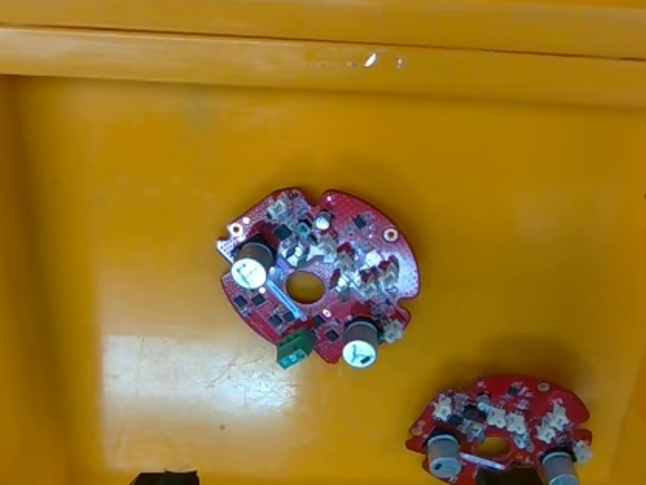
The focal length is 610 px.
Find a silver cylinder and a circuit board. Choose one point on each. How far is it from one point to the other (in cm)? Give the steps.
Silver cylinder: at (442, 456), depth ≈ 30.5 cm
Circuit board: at (360, 264), depth ≈ 27.2 cm
Difference in the image plane ≈ 10.9 cm
Depth difference = 30.5 - 27.2 = 3.3 cm
Distance = √(difference in the image plane² + depth difference²) = √(10.9² + 3.3²) = 11.4 cm
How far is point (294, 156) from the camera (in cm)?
26.7
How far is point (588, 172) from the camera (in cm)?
27.2
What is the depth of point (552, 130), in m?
0.264
